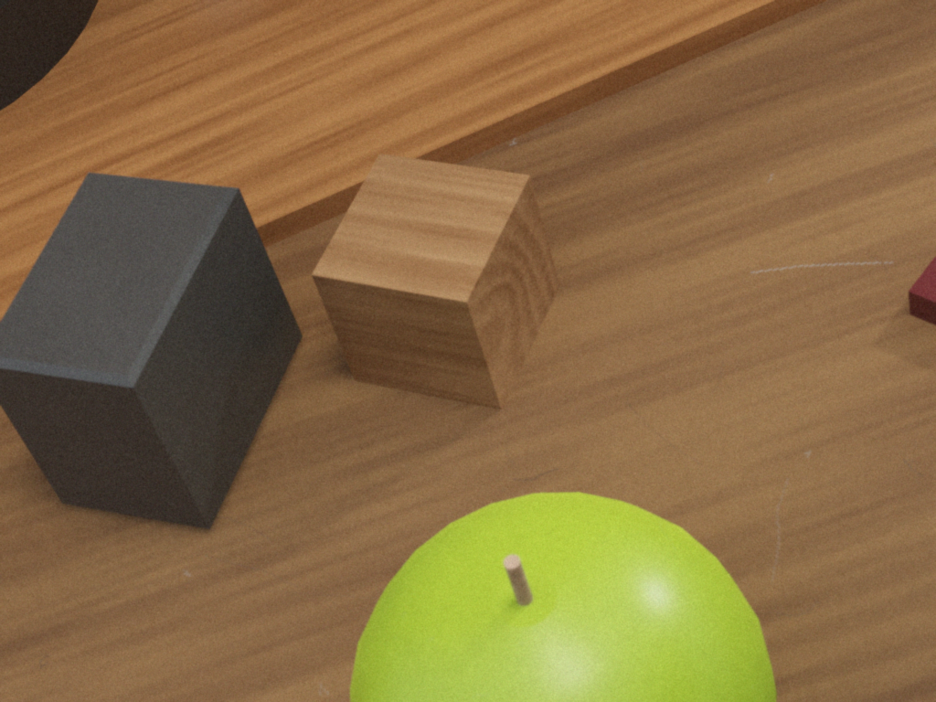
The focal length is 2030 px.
* **the spot at pixel (x=94, y=584) depth estimate (inches):** 16
* **the block at pixel (x=146, y=347) distance from lens (inches):** 15
* **closer to viewer the spot at pixel (x=28, y=427) vs the spot at pixel (x=154, y=166):** spot at pixel (x=28, y=427)
* **the spot at pixel (x=655, y=509) depth (from camera) (inches):** 15
